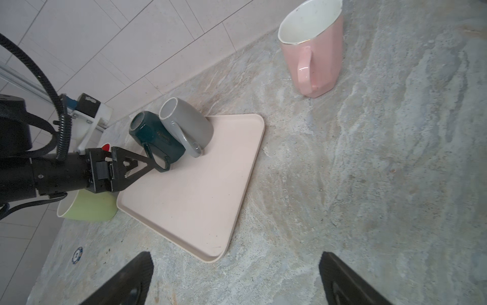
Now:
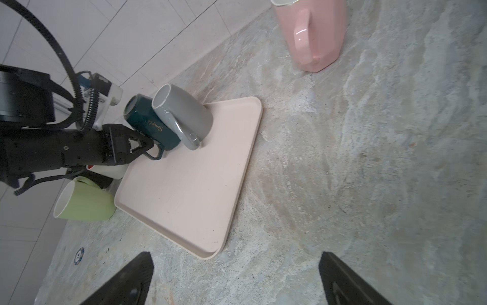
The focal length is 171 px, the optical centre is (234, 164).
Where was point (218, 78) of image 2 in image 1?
[223, 92]
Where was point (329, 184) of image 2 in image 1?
[323, 200]
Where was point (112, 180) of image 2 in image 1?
hidden
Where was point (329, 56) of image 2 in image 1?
[326, 85]
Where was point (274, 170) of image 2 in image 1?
[274, 184]
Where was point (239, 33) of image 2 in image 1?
[244, 51]
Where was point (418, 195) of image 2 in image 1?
[395, 214]
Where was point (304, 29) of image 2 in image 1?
[307, 66]
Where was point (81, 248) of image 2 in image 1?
[80, 248]
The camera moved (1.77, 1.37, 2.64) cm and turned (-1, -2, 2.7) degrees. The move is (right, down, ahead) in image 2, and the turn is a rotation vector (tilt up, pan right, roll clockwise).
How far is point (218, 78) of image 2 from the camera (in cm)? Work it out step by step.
In image 1: (223, 92)
Lens distortion: small, but non-square pixels can throw off triangulation
Depth by eye ≈ 43.1 cm
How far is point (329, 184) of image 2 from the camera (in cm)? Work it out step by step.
In image 1: (323, 200)
Lens distortion: small
Without the rotation = (323, 200) rotated by (1, 2, -2.7) degrees = (332, 193)
Shift in y = 193 − 184 = 9 px, too small to triangulate
Depth by eye ≈ 20.8 cm
